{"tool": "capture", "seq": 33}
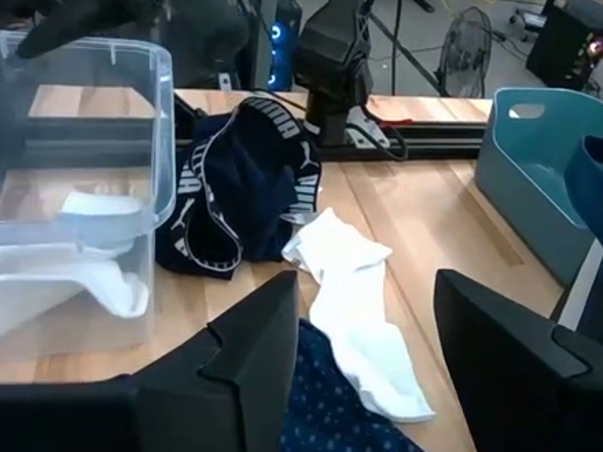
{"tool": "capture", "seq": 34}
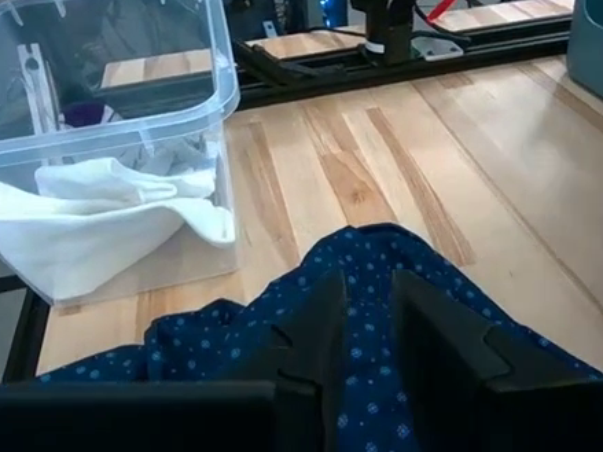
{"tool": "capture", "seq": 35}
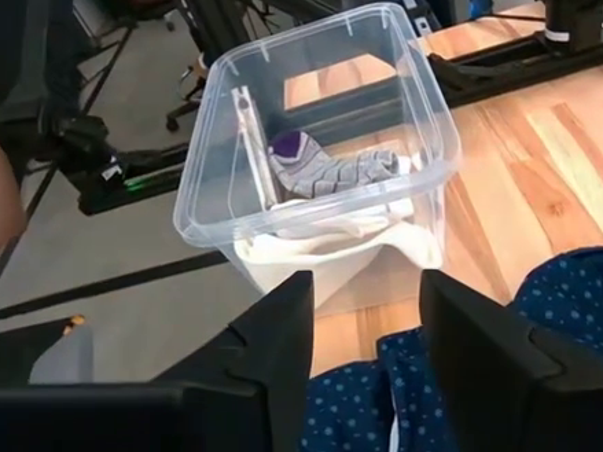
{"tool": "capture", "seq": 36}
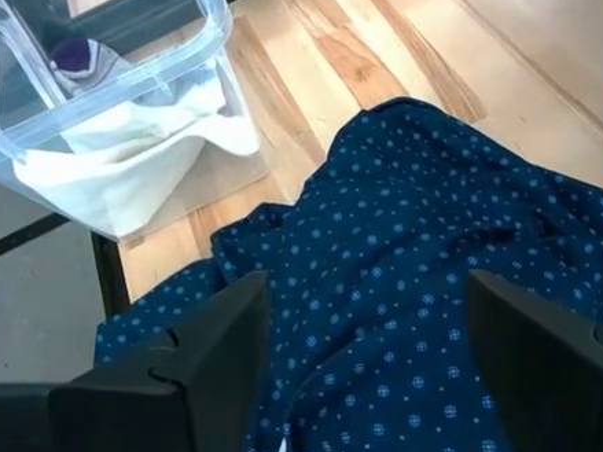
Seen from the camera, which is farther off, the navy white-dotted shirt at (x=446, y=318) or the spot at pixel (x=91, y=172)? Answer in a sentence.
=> The spot at pixel (x=91, y=172) is the more distant one.
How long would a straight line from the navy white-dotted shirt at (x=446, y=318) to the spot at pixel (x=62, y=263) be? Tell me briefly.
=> Looks like 1476 mm.
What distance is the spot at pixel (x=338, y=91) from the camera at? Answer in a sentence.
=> It's about 390 mm away.
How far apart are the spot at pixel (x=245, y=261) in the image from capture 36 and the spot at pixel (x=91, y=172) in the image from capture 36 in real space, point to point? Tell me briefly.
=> Straight line: 113 mm.
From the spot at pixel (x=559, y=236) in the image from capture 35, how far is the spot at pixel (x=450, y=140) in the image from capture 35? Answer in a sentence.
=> They're about 166 mm apart.
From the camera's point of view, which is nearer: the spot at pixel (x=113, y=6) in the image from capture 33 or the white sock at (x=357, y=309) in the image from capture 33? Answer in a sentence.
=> The spot at pixel (x=113, y=6) in the image from capture 33 is nearer.
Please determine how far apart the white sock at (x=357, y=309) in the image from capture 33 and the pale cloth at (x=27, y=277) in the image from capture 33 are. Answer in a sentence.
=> They're about 258 mm apart.
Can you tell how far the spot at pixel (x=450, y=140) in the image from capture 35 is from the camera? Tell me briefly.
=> Around 259 mm.
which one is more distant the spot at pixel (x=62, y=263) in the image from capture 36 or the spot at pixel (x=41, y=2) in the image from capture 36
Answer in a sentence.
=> The spot at pixel (x=62, y=263) in the image from capture 36 is further.
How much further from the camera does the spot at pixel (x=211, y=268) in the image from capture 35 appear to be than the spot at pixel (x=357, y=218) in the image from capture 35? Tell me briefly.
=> by 1345 mm
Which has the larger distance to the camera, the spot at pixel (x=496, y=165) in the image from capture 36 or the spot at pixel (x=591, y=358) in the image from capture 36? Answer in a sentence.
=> The spot at pixel (x=496, y=165) in the image from capture 36 sits farther back.
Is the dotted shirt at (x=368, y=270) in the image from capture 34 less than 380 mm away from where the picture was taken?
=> yes
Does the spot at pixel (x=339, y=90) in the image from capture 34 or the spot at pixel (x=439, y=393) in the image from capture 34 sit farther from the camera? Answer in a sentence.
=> The spot at pixel (x=339, y=90) in the image from capture 34 is deeper.
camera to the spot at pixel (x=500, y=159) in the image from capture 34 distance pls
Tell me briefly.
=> Looks like 410 mm.
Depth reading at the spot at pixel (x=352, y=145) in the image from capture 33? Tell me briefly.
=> Close to 580 mm.
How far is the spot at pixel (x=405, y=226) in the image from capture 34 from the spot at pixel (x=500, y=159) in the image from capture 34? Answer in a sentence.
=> I'd say 129 mm.
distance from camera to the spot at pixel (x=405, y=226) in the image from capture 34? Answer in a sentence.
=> The spot at pixel (x=405, y=226) in the image from capture 34 sits about 363 mm away.
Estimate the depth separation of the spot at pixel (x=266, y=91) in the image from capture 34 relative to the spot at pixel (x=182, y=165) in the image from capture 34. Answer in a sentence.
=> The spot at pixel (x=266, y=91) in the image from capture 34 sits 249 mm further back.
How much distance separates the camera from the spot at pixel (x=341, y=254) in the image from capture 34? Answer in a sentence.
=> It's about 289 mm away.
